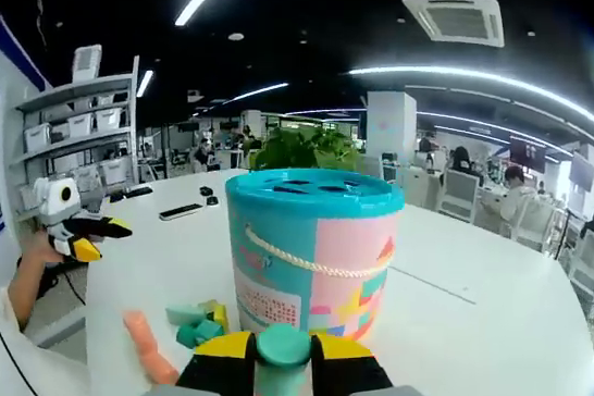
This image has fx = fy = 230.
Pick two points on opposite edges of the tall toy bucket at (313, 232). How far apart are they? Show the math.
Physical size ~ 15.9 cm
Opposite edges: (231, 246), (391, 258)
Size in pixels = sqrt((391 - 231)**2 + (258 - 246)**2) = 160 px
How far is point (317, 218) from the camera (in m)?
0.167
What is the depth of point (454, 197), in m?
1.976
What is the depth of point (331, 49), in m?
2.755
